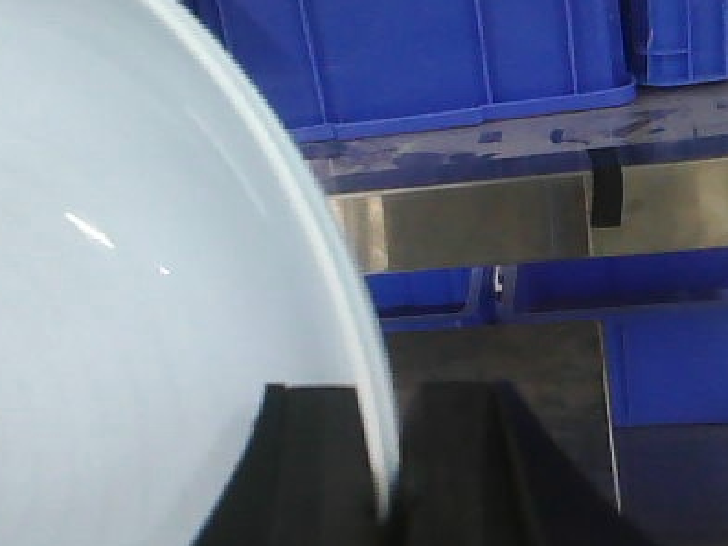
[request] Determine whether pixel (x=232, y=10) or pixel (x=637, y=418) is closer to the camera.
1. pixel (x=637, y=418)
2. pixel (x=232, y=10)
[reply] 2.
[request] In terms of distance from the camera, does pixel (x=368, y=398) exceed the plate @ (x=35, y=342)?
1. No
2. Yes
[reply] 1.
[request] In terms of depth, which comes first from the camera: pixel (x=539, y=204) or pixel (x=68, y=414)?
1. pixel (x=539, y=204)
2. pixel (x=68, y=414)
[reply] 2.
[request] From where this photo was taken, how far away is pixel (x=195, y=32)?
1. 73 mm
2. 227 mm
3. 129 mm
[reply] 3.
